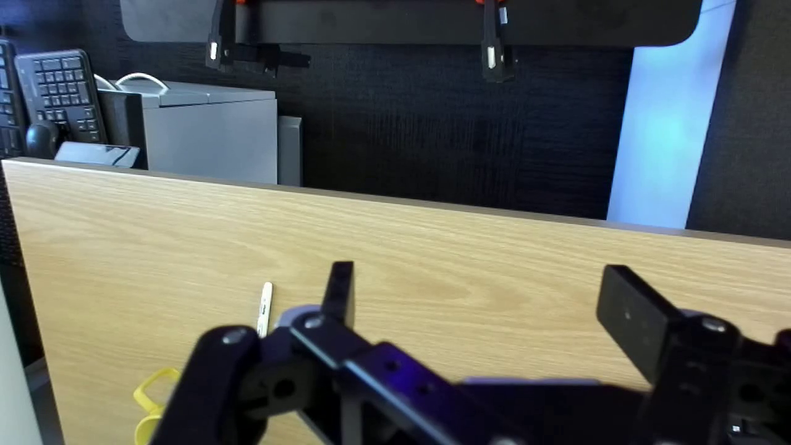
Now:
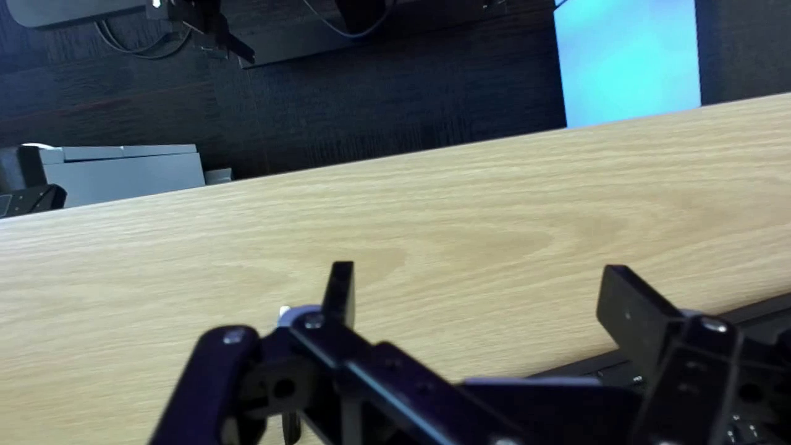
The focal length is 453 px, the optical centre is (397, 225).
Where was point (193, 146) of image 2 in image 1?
[273, 93]
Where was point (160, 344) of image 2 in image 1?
[185, 282]
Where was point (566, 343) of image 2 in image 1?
[464, 371]
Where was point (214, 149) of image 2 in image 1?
[290, 98]
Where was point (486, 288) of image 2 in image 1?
[412, 314]
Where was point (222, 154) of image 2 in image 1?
[296, 103]
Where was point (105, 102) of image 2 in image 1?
hidden
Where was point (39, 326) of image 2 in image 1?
[113, 247]
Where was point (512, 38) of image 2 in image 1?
[587, 54]
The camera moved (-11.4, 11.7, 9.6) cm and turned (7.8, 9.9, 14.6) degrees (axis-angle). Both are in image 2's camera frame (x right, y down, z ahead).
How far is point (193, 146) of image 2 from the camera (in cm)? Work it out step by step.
Match in image 1: (273, 93)
Lens distortion: small
Corrected for the turn = (273, 93) rotated by (-7.8, -9.9, -14.6) degrees = (165, 197)
Parallax in y = 197 - 146 = 51 px
Pixels from centre = 197 - 225 = -28 px
Depth = (focal length * move down - pixels from centre * move ahead) / parallax = (453 * 11.7 - (-28) * 9.6) / 51 = (5300.1 - (-268.8)) / 51 = 5568.9 / 51 = 109.2 cm
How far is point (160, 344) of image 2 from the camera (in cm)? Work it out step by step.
Match in image 1: (185, 282)
Lens distortion: small
Corrected for the turn = (185, 282) rotated by (-7.8, -9.9, -14.6) degrees = (104, 426)
Parallax in y = 426 - 344 = 82 px
Pixels from centre = 426 - 225 = 201 px
Depth = (focal length * move down - pixels from centre * move ahead) / parallax = (453 * 11.7 - 201 * 9.6) / 82 = (5300.1 - 1929.6) / 82 = 3370.5 / 82 = 41.1 cm
